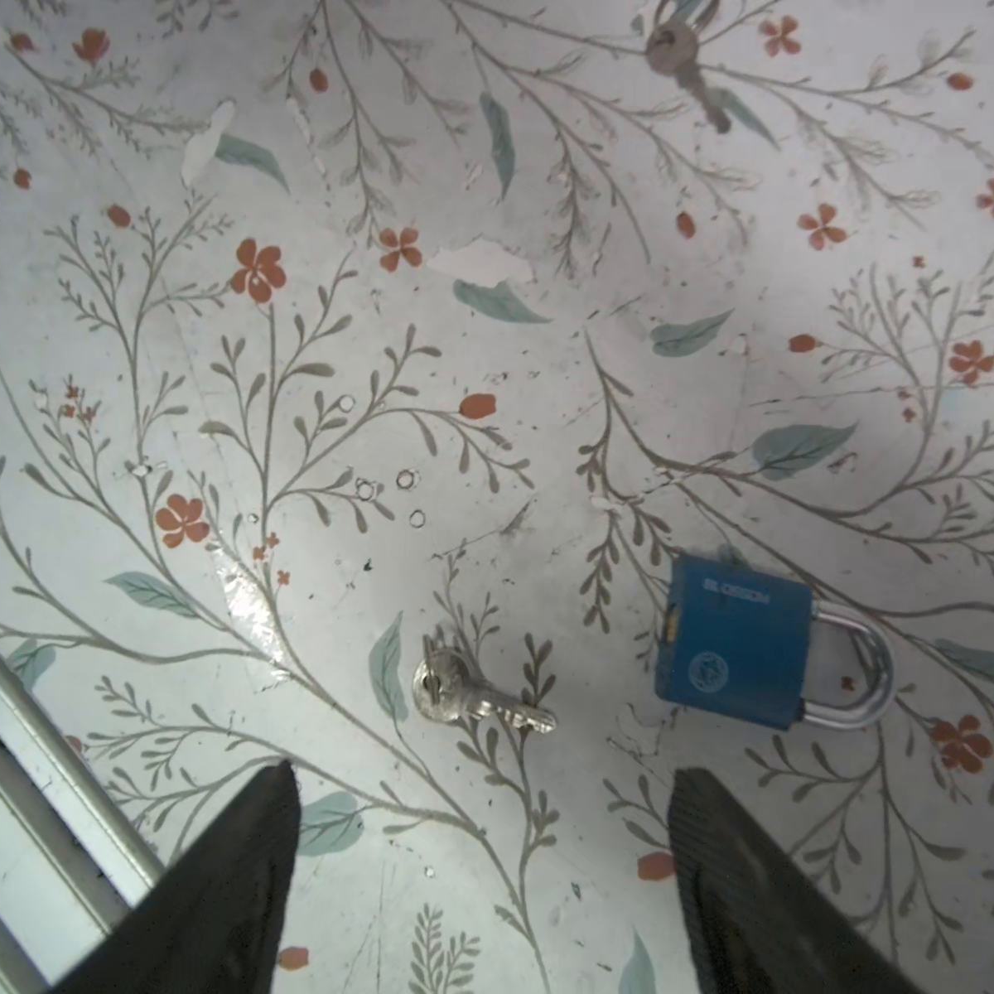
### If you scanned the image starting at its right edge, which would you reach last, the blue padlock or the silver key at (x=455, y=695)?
the silver key

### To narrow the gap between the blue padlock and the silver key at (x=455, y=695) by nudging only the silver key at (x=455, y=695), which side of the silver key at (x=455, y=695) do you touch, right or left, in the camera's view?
left

